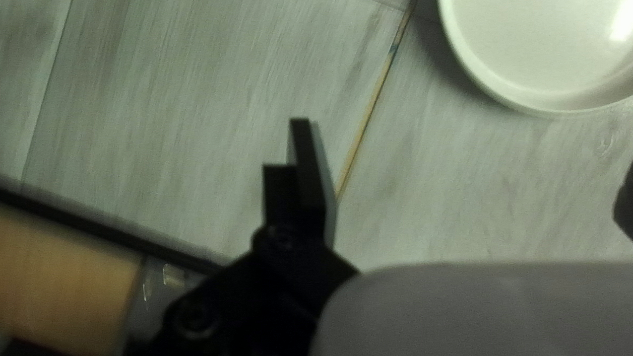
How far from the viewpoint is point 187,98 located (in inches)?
20.98

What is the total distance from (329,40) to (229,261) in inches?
9.15

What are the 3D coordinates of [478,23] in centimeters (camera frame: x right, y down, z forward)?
(15.4, -15.0, 53.8)

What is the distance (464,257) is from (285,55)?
0.282m

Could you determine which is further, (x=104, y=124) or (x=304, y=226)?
(x=104, y=124)

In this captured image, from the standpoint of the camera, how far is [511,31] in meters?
0.543

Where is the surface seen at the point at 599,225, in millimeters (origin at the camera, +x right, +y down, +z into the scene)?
(288, 47, 601)

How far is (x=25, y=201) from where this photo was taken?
1.788ft

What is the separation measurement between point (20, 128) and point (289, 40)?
11.39 inches

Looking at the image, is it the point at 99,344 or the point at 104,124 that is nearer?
the point at 99,344

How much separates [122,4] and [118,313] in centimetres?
32.3

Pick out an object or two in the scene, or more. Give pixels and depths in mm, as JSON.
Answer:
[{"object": "black rail", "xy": [41, 209], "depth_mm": 548}]

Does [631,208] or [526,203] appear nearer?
[631,208]

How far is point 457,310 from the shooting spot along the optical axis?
0.078 meters

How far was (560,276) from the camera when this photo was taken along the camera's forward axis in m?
0.084

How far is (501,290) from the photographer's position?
0.265 ft

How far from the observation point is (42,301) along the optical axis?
0.576m

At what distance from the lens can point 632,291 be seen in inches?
3.26
